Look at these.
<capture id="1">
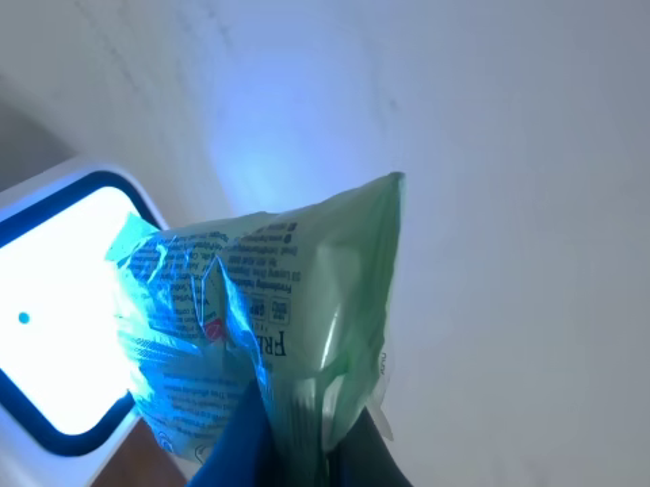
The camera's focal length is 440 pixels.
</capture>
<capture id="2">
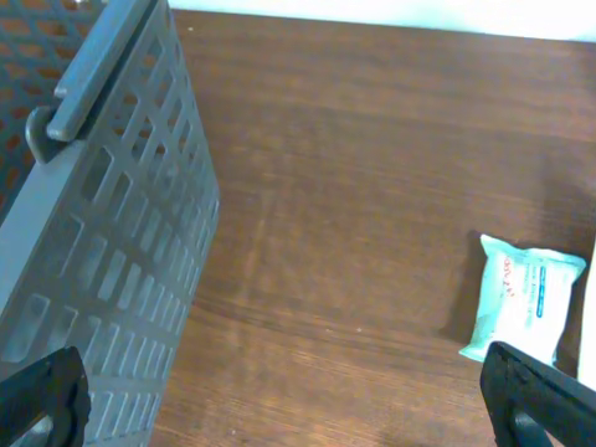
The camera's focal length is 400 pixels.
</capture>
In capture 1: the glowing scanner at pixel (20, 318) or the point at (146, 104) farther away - The point at (146, 104).
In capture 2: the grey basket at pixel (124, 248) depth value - 22.9 cm.
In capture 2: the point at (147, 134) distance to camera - 24.8 cm.
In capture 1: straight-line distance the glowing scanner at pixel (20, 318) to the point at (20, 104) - 14.0 cm.
